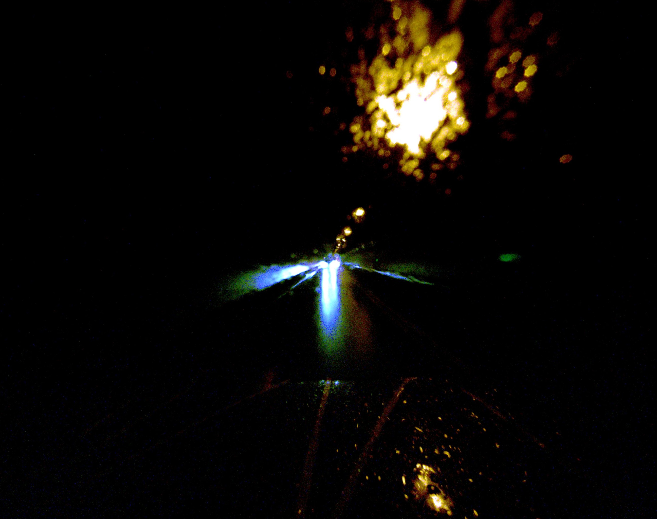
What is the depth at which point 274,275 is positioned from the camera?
14039 mm

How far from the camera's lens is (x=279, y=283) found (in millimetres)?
14681

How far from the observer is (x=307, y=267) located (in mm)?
33303

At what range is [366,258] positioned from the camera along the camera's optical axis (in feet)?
148

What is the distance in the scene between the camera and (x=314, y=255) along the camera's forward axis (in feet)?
161

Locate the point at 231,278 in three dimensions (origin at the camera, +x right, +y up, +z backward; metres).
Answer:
(-3.44, -0.57, -8.03)

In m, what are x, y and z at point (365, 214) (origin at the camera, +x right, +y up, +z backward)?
(2.56, 3.45, -16.67)

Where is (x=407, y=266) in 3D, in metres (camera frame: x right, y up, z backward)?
(6.93, -0.45, -20.64)

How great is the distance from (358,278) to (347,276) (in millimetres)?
2601

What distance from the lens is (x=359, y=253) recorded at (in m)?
55.1

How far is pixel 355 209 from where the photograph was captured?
15.2 meters

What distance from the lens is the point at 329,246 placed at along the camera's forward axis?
66290mm

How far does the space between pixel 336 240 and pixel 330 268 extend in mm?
5088

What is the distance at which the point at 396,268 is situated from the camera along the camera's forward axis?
24.0 metres
